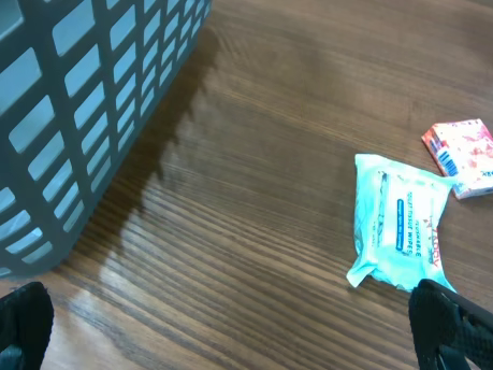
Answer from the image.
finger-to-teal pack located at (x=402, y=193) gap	9 in
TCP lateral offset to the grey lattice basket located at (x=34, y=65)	left 3 in
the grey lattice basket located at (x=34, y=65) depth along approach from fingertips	2 in
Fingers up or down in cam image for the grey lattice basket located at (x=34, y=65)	up
